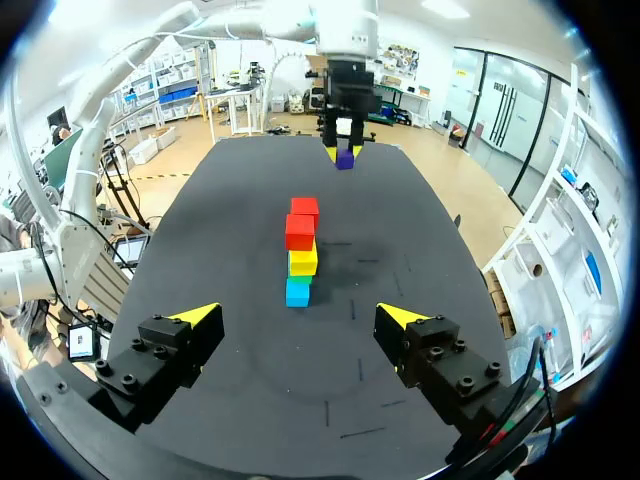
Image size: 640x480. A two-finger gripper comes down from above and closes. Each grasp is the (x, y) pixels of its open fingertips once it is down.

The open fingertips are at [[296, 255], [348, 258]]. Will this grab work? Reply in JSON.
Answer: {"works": false, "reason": "finger_hits_object"}

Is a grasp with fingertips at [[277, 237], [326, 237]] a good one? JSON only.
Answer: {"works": true}

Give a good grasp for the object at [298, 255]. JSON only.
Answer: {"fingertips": [[278, 236], [325, 238]]}

